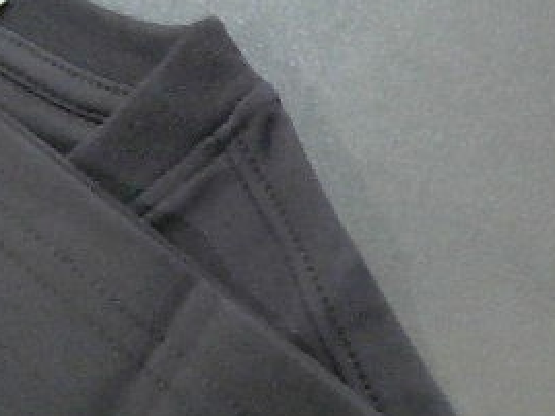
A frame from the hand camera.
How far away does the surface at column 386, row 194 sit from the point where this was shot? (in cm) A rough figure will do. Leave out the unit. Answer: 19
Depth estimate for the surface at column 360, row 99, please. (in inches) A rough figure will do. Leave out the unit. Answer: 8
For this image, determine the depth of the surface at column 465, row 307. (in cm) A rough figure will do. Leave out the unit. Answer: 18
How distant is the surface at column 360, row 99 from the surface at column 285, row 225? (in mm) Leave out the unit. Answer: 30
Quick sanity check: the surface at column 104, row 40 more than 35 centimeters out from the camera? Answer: no
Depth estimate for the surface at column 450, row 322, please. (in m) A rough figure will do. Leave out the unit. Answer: 0.18
